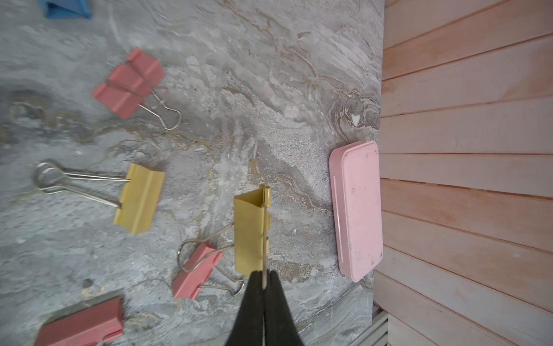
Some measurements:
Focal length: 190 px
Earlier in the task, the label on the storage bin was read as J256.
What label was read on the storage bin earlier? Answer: J256
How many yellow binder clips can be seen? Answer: Two
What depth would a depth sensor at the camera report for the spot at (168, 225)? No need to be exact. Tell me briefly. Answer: The depth is 19 cm.
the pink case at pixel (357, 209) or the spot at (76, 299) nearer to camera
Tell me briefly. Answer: The closer one is the spot at (76, 299).
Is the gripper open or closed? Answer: The gripper is closed.
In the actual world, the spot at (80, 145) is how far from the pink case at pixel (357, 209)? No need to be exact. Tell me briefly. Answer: Best guess: 33 cm.
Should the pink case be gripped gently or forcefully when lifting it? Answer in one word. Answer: Gently
